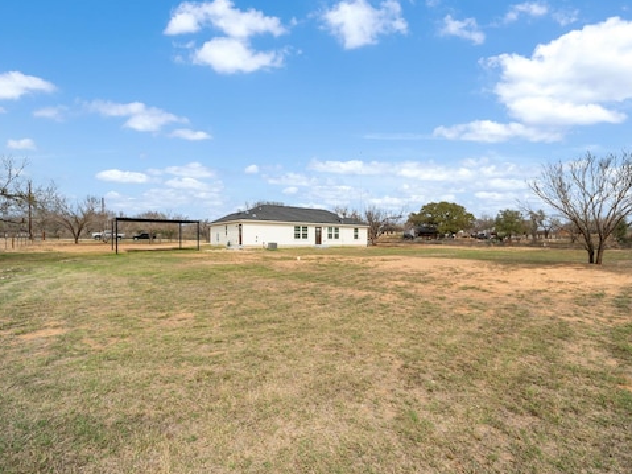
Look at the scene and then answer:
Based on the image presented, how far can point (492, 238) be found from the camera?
2201 inches

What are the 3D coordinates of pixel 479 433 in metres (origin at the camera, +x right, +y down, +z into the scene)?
(1.29, 1.55, 2.75)

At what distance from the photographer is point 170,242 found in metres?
46.5

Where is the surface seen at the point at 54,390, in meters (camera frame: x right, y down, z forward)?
(-2.52, 1.49, 3.69)

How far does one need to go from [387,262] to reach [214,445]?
1563 centimetres

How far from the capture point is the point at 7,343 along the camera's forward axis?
5.20 m

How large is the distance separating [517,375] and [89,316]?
22.5 feet

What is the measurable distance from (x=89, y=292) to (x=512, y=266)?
50.9ft

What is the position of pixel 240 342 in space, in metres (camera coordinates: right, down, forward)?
(-1.02, 1.47, 5.08)

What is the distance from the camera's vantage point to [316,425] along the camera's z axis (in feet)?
9.61

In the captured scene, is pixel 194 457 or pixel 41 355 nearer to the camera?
pixel 194 457

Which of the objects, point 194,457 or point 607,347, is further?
point 607,347

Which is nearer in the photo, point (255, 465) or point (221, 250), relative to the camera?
point (255, 465)

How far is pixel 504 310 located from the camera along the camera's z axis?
22.2 ft

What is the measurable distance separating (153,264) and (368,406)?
14633mm

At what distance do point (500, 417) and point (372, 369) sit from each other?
1439 millimetres

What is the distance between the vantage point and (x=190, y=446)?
8.80ft

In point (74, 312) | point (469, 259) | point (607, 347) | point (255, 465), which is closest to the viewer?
point (255, 465)

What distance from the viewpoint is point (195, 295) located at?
8.66 m

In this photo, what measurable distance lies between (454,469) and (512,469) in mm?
388

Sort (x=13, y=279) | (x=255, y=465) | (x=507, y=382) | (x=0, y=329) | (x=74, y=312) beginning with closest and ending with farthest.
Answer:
(x=255, y=465) → (x=507, y=382) → (x=0, y=329) → (x=74, y=312) → (x=13, y=279)

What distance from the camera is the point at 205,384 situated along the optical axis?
3736 mm

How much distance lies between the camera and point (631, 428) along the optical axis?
273 centimetres
